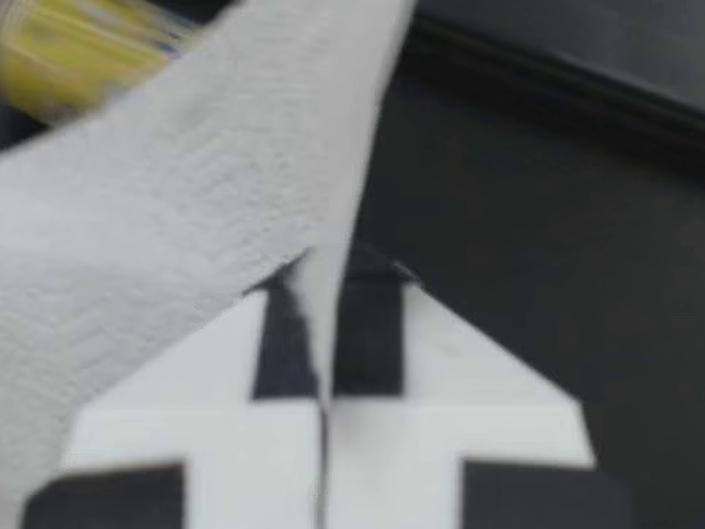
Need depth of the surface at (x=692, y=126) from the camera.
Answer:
approximately 0.54 metres
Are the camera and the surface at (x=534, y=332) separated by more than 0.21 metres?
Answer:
yep
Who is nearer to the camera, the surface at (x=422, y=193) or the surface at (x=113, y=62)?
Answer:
the surface at (x=113, y=62)
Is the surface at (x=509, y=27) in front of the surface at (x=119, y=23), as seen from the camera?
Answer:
nope
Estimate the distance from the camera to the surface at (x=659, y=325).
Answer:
approximately 0.42 metres
